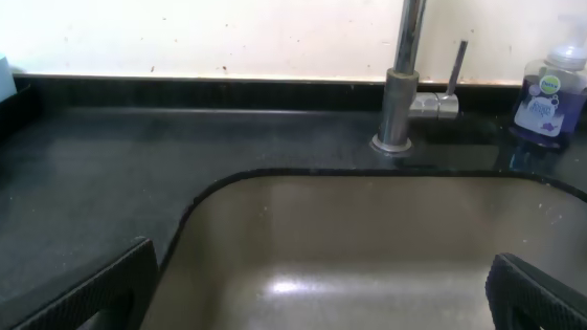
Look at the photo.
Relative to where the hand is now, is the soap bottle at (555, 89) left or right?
Right
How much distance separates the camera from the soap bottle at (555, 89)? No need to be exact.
412 mm
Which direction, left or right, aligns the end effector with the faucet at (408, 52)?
Right
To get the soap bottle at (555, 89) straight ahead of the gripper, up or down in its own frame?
Down
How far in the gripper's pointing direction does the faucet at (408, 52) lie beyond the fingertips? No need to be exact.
304 mm
